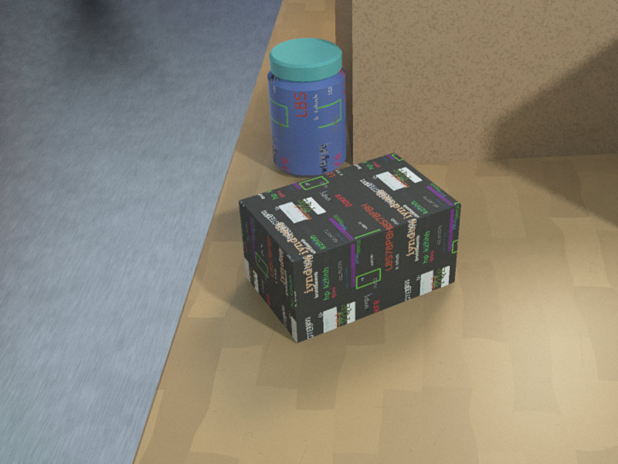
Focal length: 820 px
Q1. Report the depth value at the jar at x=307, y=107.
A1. That's 25.5 inches.

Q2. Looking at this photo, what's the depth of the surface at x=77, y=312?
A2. That's 63.1 inches.

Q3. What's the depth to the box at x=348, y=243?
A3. It's roughly 19.7 inches from the lens.

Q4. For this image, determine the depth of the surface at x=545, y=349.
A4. That's 20.1 inches.

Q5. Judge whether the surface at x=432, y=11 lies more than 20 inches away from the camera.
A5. yep

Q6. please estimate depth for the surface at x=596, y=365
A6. Close to 19.6 inches.

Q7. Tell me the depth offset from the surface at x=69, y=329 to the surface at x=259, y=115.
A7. Roughly -30.4 inches.

